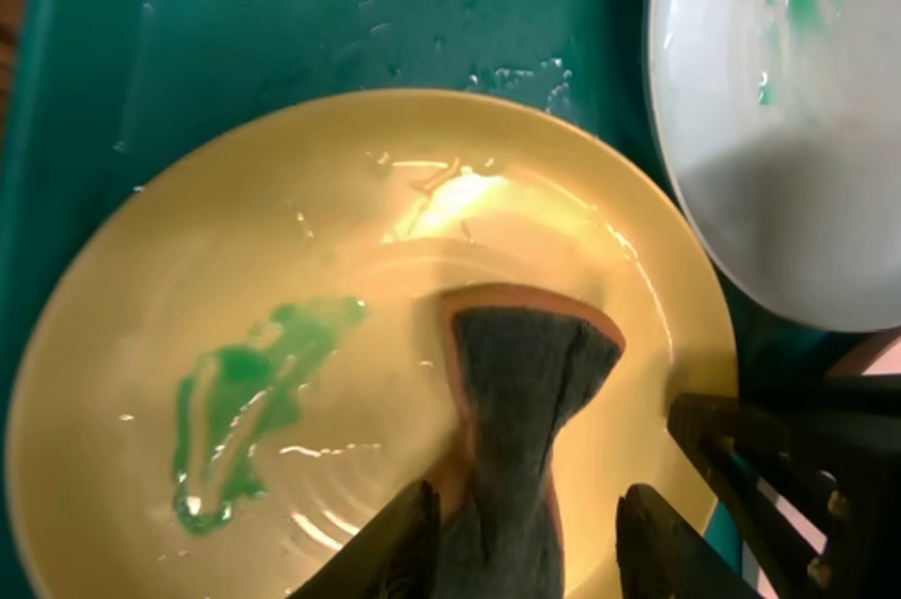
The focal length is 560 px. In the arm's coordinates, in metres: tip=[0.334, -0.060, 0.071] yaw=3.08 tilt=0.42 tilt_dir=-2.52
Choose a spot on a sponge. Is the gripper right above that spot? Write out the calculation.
Sponge: pixel (515, 405)
Where the gripper would land: (461, 404)
Gap right in the image ≈ 0.012 m
Gap up in the image ≈ 0.001 m
Image right, in the arm's axes = (cos(yaw), sin(yaw)) = (cos(3.08), sin(3.08)) = (-0.998, 0.062)
Image up, in the arm's axes = (-sin(yaw), cos(yaw)) = (-0.062, -0.998)
Move = gap right × image right + gap up × image up = 0.012 × (-0.998, 0.062) + 0.001 × (-0.062, -0.998) = (-0.012, 0.000) m
Goal = tip + move = (0.334, -0.060) + (-0.012, 0.000) = (0.322, -0.060) m
Length of the move = √((-0.012)² + 0.000²) = 0.012 m
Lined up (within 0.02 m)? 0.012 < 0.02, so yes
